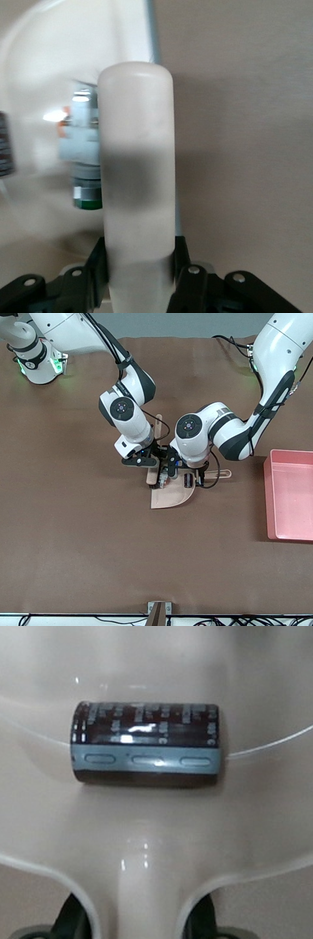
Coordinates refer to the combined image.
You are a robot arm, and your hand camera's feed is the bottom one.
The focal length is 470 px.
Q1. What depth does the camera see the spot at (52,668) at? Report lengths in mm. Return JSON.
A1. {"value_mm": 181}

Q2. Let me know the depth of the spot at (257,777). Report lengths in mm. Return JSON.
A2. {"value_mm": 177}

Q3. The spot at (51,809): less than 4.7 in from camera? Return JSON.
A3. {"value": false}

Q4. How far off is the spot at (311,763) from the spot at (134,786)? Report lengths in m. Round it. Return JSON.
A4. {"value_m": 0.07}

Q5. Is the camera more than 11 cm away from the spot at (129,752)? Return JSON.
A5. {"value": true}

